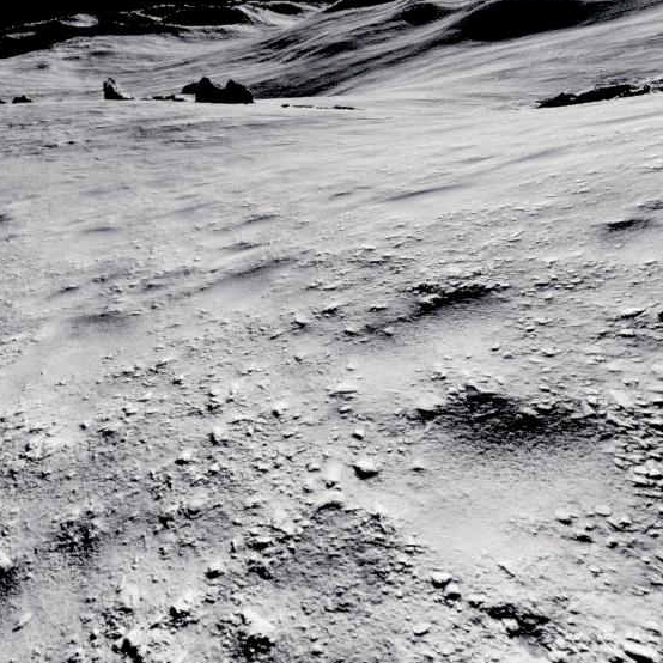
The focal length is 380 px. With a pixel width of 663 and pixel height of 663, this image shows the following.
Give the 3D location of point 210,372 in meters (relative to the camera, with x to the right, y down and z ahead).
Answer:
(-0.83, 0.28, 2.61)

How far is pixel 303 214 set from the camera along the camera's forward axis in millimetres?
5703

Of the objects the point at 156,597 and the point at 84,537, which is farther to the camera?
the point at 84,537

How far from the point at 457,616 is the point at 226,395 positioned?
5.43 feet

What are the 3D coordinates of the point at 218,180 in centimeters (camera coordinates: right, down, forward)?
(-276, -367, 933)

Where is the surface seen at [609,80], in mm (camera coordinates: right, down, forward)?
(29521, -26605, 41348)

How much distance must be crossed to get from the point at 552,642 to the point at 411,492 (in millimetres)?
592

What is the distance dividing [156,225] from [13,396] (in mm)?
4623

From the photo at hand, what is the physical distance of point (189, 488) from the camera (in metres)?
1.78

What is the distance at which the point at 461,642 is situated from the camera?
41.0 inches

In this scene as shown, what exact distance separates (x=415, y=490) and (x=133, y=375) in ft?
7.35

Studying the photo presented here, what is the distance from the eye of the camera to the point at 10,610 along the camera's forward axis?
1497 millimetres

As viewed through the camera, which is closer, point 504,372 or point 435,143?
point 504,372

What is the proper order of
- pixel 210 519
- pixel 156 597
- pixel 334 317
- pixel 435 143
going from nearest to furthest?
pixel 156 597
pixel 210 519
pixel 334 317
pixel 435 143

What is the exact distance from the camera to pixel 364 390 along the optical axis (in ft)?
6.72

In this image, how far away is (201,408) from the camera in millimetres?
2277

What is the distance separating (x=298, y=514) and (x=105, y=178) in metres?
13.4

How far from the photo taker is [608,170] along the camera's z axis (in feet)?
11.9

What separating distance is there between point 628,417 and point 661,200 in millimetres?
2271

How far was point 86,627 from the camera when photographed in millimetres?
1378

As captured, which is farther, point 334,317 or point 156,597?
point 334,317

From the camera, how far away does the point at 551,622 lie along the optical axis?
1033 millimetres

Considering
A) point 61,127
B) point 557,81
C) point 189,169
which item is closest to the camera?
point 189,169
